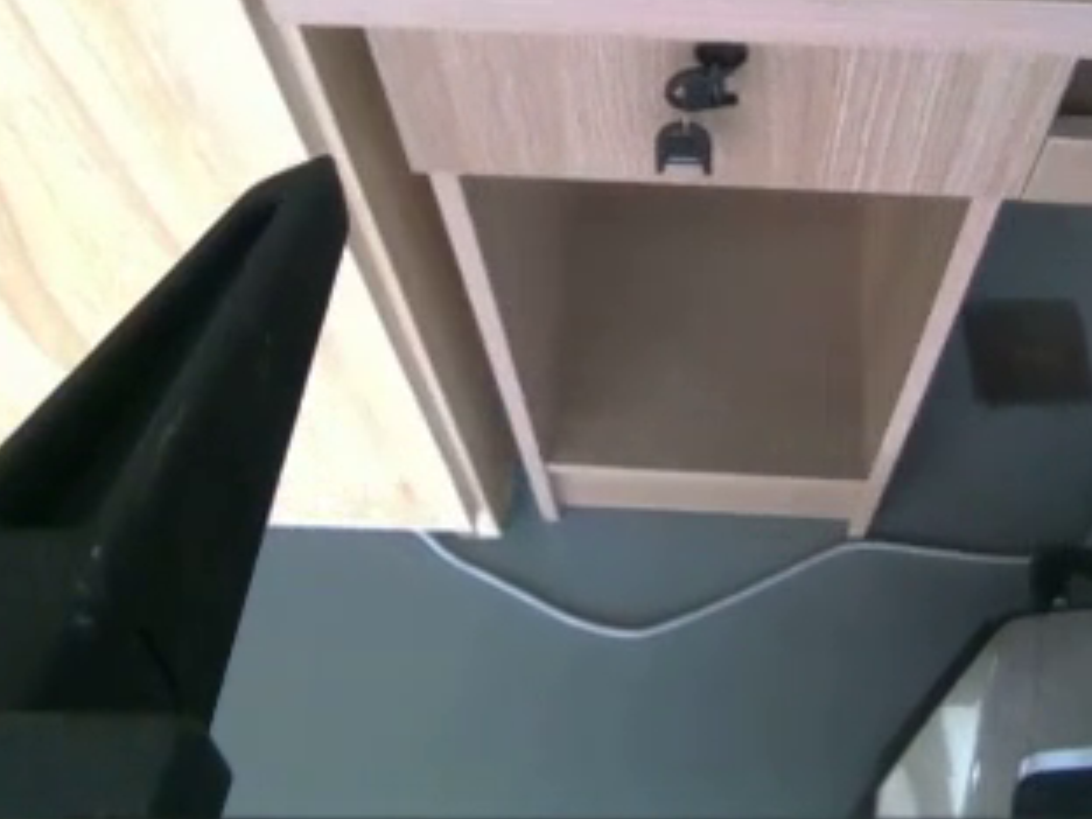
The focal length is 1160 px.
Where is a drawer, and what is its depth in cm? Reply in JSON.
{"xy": [519, 106], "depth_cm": 49.6}
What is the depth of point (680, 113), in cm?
49.0
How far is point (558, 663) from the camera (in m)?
0.961
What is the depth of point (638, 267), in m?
1.023
